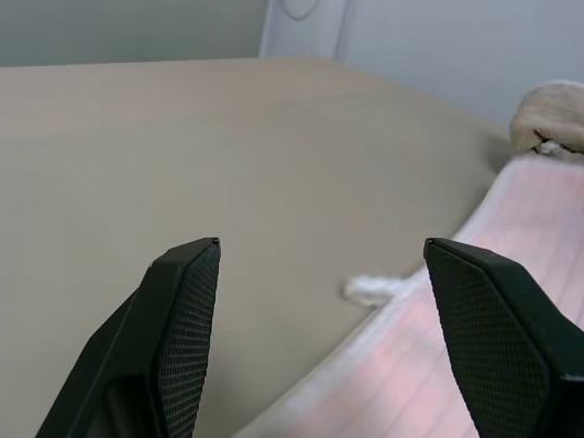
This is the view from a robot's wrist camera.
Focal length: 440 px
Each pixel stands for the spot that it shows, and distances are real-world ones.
Point <372, 373> lies at a distance from point <565, 187> of about 28.8 cm.
The real-world distance between point <319, 327> and point <581, 253> is approximately 19.3 cm.
In camera coordinates, point <565, 187> has a depth of 37.1 cm.
The straight-line distance between point <427, 70> and point <396, 11> is 13.5 cm.
